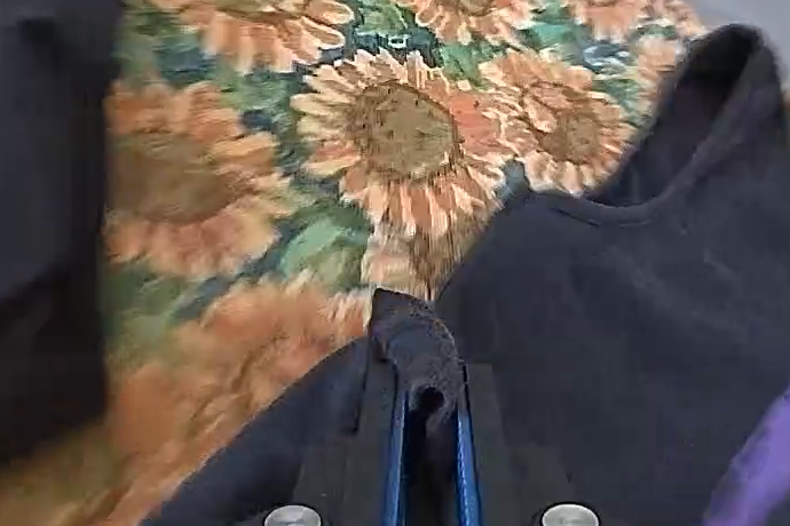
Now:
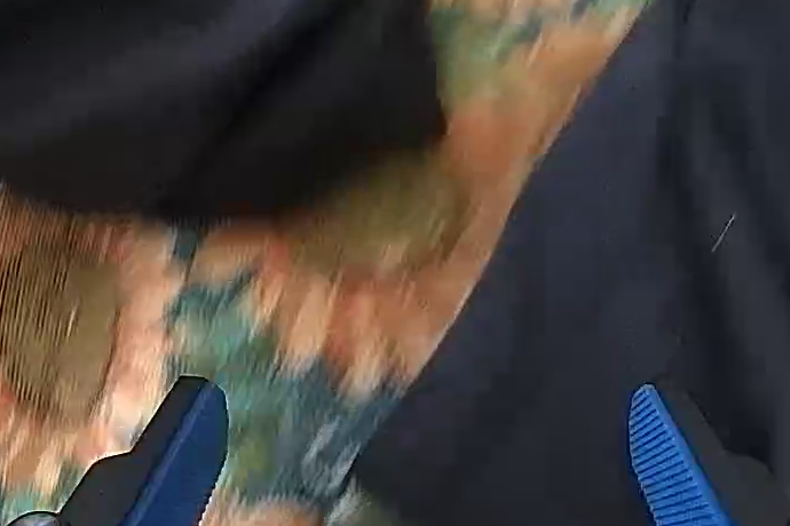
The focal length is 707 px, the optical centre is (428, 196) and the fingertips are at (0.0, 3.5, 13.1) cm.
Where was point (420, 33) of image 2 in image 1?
[91, 305]
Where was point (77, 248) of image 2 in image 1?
out of view
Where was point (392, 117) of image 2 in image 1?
[54, 405]
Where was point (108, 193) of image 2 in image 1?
out of view
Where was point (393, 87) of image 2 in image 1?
[47, 387]
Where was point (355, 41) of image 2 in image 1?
[12, 350]
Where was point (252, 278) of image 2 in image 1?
out of view
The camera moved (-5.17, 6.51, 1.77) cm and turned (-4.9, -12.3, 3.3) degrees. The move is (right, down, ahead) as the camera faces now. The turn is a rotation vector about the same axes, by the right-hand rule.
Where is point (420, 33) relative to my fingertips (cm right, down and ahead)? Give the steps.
In image 1: (91, 305)
Lens distortion: too large to triangulate
Depth ≈ 17.2 cm
Right of the camera = (x - centre x) · depth / focal length = (420 - 428) · 17.2 / 707 = -0.2 cm
Down from the camera = (y - centre y) · depth / focal length = (33 - 196) · 17.2 / 707 = -4.0 cm
Offset = (right, down, depth) - fingertips = (-0.2, -4.0, 17.2) - (0.0, 3.5, 13.1) = (-0.2, -7.5, 4.1) cm
Between the fingers? no
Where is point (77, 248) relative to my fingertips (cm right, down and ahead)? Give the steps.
In image 1: out of view, so can't triangulate
Depth ≈ 16.0 cm
Right of the camera ≈ -8.7 cm
Down from the camera ≈ 1.3 cm
Offset = (right, down, depth) - fingertips = (-8.7, 1.3, 16.0) - (0.0, 3.5, 13.1) = (-8.7, -2.2, 2.9) cm
Between the fingers? no
